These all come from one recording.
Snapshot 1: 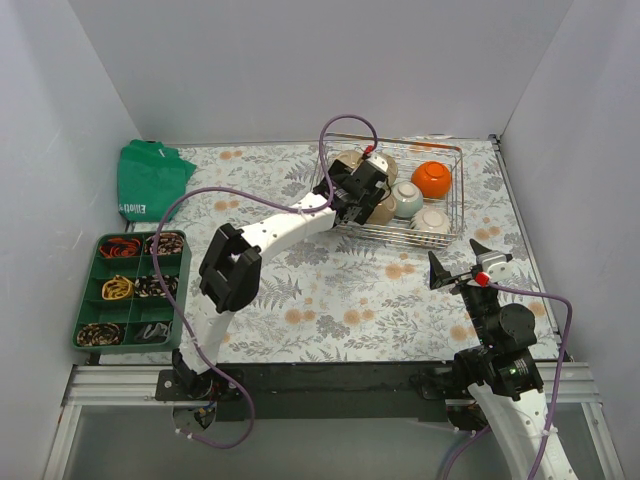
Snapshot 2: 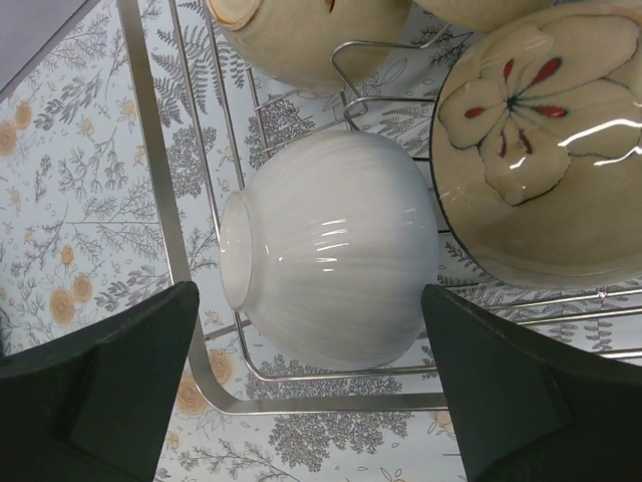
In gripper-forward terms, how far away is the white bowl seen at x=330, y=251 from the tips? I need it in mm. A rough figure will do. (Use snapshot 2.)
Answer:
About 11 millimetres.
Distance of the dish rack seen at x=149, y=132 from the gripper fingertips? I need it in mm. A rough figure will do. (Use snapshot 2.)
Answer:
About 124 millimetres.
